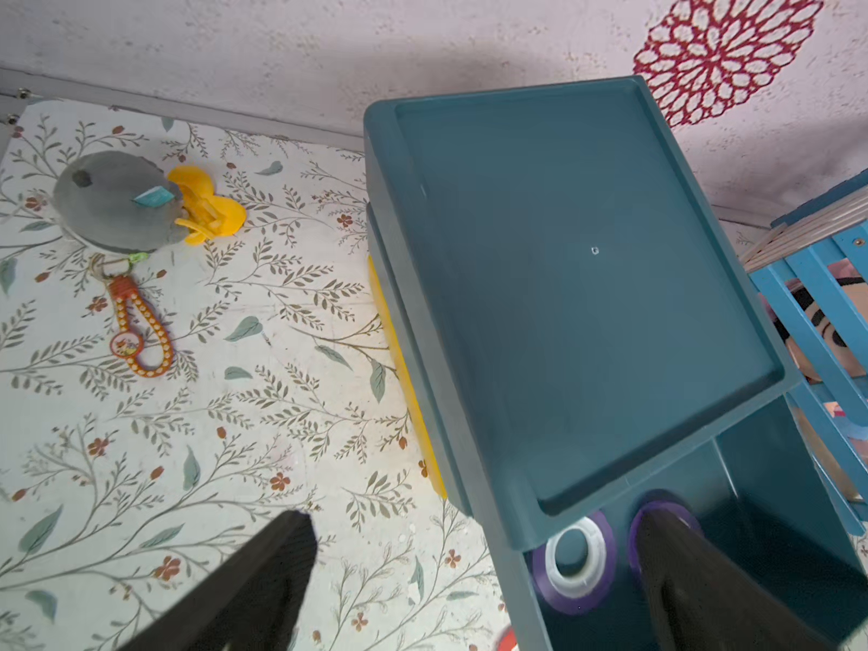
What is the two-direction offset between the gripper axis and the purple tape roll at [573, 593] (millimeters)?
right by 52 millimeters, down by 139 millimeters

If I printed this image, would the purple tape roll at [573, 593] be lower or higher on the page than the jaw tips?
lower

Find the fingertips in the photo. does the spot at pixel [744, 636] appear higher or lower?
lower

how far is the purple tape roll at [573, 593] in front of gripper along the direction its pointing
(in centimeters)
6 centimeters

